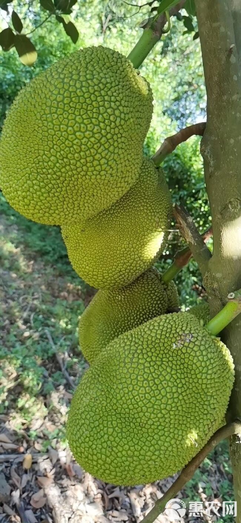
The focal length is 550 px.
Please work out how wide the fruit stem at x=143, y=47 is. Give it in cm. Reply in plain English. Measured across, the fruit stem at x=143, y=47 comes to 3.3 centimeters.
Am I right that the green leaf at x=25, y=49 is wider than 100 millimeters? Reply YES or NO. NO.
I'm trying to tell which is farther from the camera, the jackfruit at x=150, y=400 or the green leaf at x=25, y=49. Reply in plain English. Of the jackfruit at x=150, y=400 and the green leaf at x=25, y=49, the one with the larger depth is the green leaf.
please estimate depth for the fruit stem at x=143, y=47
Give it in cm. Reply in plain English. The fruit stem at x=143, y=47 sits 119.4 centimeters from the camera.
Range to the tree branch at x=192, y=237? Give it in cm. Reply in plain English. The tree branch at x=192, y=237 lies at roughly 123.4 centimeters from the camera.
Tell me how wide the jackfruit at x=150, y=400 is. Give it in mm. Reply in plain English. Width-wise, the jackfruit at x=150, y=400 comes in at 264 millimeters.
